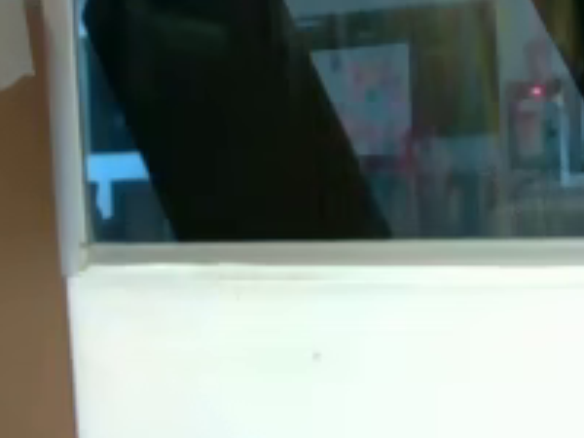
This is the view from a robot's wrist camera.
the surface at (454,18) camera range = 771 mm
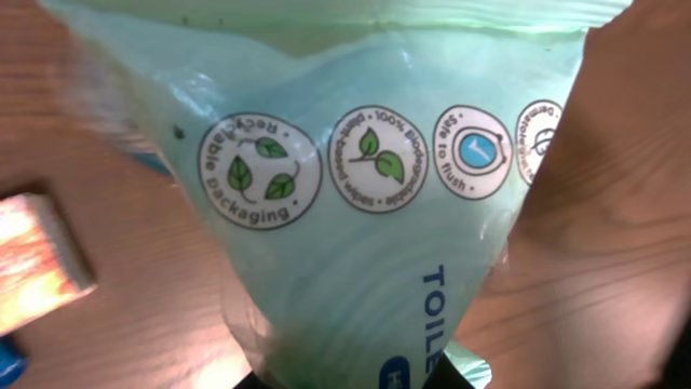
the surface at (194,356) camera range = 256 mm
